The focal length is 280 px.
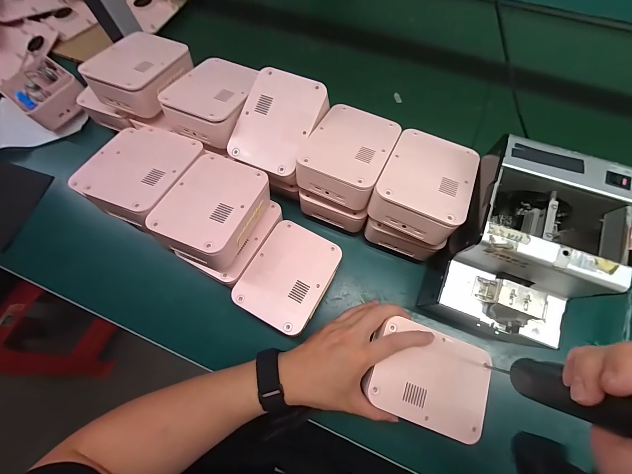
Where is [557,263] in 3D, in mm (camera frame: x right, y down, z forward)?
(212, 23, 243)

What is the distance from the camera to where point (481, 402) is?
30.1 centimetres

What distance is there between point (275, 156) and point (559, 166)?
299mm

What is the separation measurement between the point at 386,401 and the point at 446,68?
22.40 inches

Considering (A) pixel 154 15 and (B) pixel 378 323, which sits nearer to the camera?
(B) pixel 378 323

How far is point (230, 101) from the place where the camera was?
1.165 ft

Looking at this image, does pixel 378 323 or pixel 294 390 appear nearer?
pixel 294 390

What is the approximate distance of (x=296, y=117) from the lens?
0.346 m

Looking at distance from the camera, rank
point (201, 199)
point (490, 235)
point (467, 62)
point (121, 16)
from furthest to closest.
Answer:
point (467, 62), point (121, 16), point (201, 199), point (490, 235)

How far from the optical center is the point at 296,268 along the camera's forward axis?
351 millimetres

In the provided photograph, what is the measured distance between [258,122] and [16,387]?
1.338 meters

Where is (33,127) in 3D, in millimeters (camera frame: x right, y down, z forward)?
(-556, -216, 544)

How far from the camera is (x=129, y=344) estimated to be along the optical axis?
1.004 m

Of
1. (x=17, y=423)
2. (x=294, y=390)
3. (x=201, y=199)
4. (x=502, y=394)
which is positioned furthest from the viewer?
(x=17, y=423)

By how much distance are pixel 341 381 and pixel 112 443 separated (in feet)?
0.778

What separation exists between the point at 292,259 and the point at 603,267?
0.300 metres

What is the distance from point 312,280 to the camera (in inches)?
13.54

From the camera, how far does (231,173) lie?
349mm

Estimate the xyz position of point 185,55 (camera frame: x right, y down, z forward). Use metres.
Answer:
(-0.195, -0.271, 0.413)

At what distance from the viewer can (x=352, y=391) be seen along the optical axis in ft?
0.974

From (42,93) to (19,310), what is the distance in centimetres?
57.2

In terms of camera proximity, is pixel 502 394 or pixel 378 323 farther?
pixel 502 394

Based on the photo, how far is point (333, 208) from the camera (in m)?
0.366
